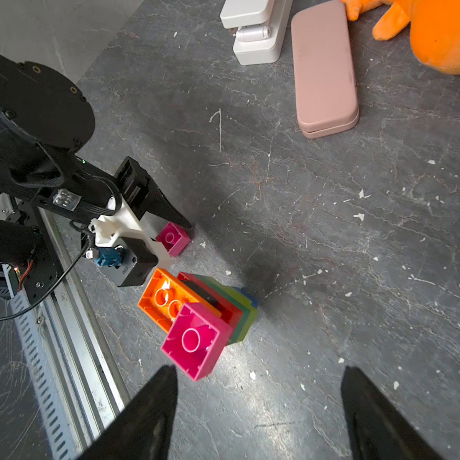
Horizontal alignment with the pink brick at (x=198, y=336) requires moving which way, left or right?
left

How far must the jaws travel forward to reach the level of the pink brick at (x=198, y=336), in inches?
2.1 inches

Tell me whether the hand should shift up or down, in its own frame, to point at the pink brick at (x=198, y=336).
down

